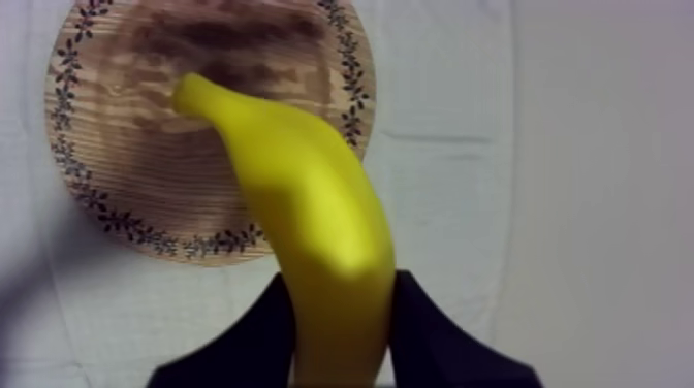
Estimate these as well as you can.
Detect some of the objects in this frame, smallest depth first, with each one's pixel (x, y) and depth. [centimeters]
- white cloth: [80, 308], 29.6 cm
- round wooden plate: [161, 183], 31.4 cm

